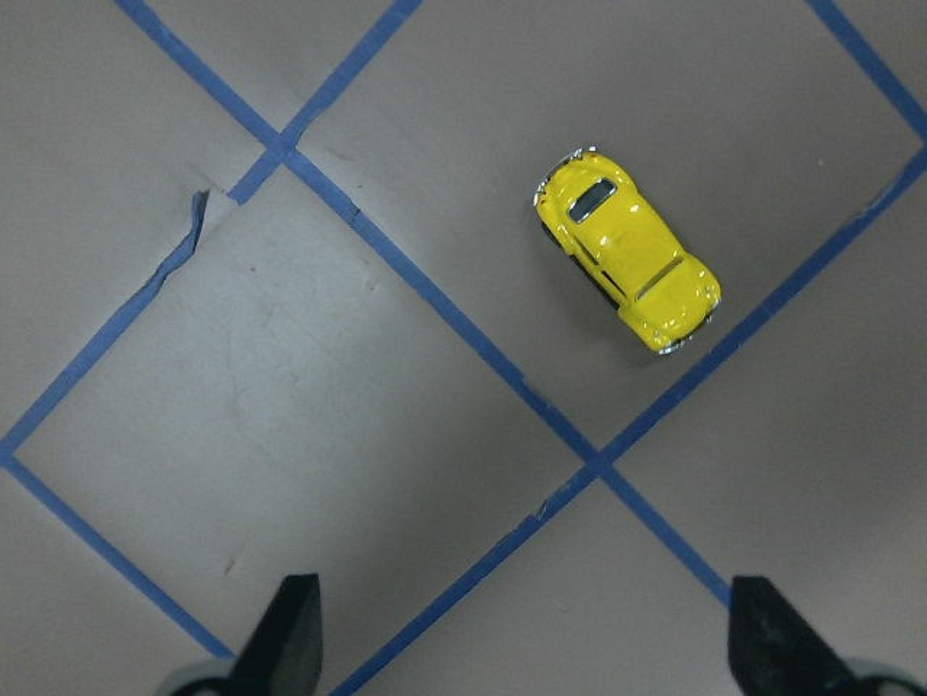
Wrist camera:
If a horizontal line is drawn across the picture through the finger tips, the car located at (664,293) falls above it.
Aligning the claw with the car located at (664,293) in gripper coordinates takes 0.083 m to the right and 0.066 m up.
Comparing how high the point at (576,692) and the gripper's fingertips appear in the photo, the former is lower.
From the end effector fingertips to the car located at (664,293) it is 0.210 m.
